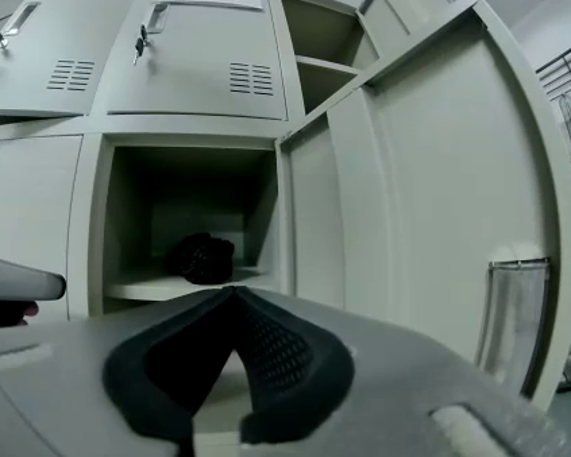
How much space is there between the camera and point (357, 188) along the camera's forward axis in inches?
6.53

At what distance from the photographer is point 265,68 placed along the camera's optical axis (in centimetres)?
25.4

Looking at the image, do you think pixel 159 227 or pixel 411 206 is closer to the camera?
pixel 411 206

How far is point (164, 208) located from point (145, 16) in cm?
50.3

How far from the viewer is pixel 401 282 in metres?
0.142

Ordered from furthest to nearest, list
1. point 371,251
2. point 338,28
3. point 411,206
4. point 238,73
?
point 338,28, point 238,73, point 371,251, point 411,206

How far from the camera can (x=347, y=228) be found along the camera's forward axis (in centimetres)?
17.7

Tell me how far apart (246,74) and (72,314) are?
0.406 metres

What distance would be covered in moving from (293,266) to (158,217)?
48.6 cm

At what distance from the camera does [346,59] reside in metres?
0.505

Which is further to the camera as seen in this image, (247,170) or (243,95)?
(247,170)

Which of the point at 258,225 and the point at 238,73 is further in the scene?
the point at 258,225

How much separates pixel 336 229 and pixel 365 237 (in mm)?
36

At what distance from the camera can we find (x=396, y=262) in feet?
0.475

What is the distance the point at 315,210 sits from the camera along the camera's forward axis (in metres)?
0.223

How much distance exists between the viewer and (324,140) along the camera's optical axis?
0.199m

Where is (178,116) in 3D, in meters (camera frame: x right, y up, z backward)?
(-0.132, 0.142, -0.209)

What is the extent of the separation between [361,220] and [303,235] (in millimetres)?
89

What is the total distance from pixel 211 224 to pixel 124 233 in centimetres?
28.9

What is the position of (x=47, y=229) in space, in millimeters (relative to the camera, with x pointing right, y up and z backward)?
(-283, -18, -146)

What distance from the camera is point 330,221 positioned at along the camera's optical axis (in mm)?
203

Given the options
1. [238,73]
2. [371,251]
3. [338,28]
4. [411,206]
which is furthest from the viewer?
[338,28]

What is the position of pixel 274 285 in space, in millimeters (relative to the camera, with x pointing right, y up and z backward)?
(-15, -86, -311)
